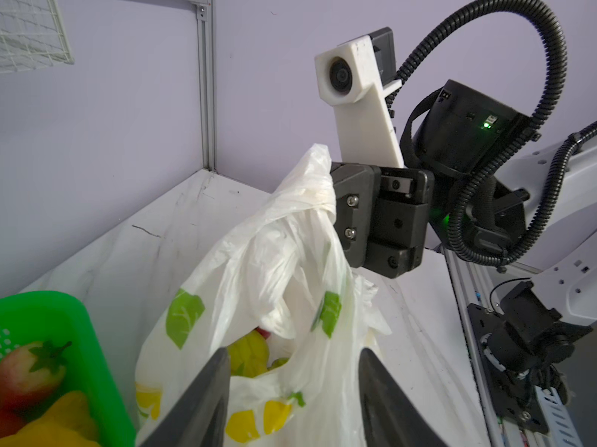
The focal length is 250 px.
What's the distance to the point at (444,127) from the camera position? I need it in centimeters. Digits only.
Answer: 20.8
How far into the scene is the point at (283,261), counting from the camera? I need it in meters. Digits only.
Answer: 0.122
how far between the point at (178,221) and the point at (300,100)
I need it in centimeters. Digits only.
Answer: 39.6
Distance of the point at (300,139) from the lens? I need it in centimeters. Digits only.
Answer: 67.2
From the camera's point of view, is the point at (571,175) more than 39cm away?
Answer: No
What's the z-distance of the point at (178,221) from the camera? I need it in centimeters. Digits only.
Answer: 55.5
